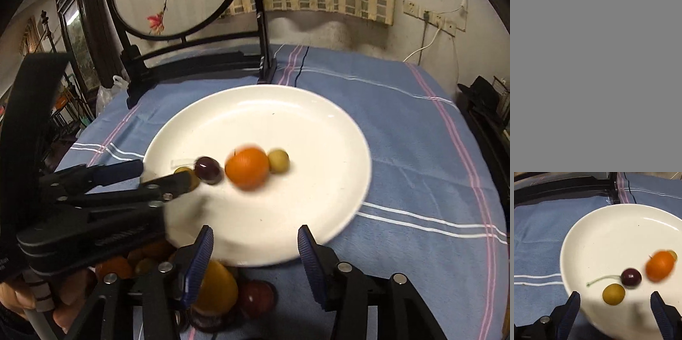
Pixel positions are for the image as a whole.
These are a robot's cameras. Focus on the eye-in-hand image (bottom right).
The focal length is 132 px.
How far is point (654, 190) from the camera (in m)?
0.391
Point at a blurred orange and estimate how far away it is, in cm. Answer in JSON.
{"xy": [660, 266], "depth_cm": 16.0}
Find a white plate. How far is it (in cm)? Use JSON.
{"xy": [616, 222], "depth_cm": 24.3}
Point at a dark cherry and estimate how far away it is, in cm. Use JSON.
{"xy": [631, 279], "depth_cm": 16.1}
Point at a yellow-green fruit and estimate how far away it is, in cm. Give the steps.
Location: (613, 297)
Edge pixels: (605, 302), (622, 286)
Apparent size = sqrt((622 - 605)^2 + (302 - 286)^2) = 23 px
Physical size ≈ 2.9 cm
Distance from the camera = focal length * physical size / apparent size = 132 * 2.9 / 23 = 16.6 cm
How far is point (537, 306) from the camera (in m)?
0.153
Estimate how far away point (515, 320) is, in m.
0.133
